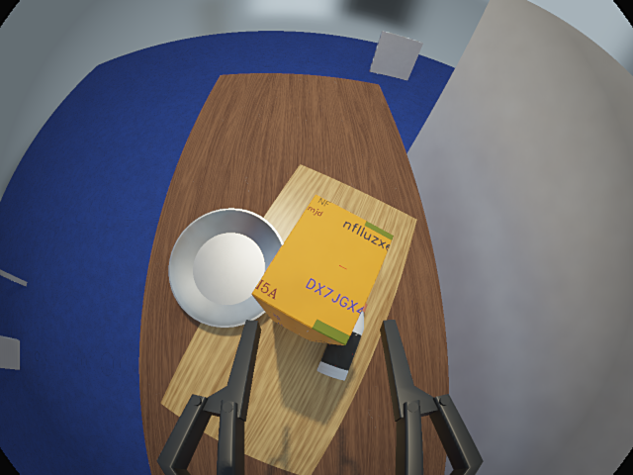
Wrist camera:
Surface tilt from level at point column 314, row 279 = 0°
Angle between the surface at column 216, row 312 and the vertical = 61°
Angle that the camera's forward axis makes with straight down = 25°
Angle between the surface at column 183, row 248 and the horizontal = 32°
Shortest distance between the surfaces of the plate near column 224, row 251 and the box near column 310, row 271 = 8 millimeters
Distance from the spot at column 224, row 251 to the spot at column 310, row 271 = 271 millimeters
